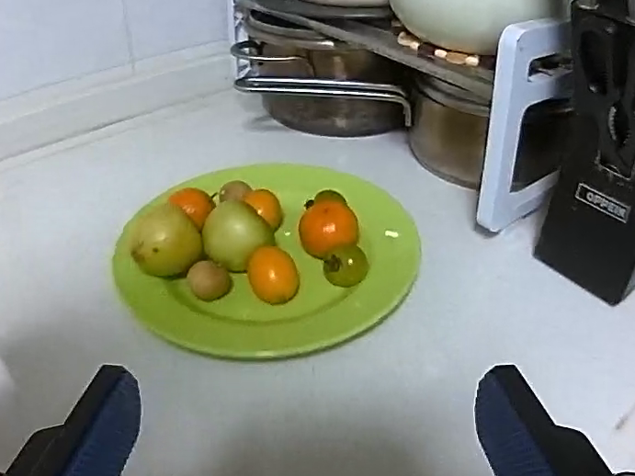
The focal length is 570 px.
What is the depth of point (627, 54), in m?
0.279
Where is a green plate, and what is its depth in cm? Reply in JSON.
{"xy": [323, 316], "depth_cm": 35.2}
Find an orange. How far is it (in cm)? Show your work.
Position in the image: (271, 266)
Opposite edges: (261, 247), (285, 302)
Span in the image = sqrt((285 - 261)**2 + (302 - 247)**2) = 60 px
Physical span ~ 3.9 cm
Distance from the camera = focal length * physical span / span in the image = 570 * 3.9 / 60 = 37.0 cm
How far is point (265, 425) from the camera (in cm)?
29.8
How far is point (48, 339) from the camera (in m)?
0.351
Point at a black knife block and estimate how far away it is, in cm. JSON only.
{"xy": [613, 225], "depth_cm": 34.5}
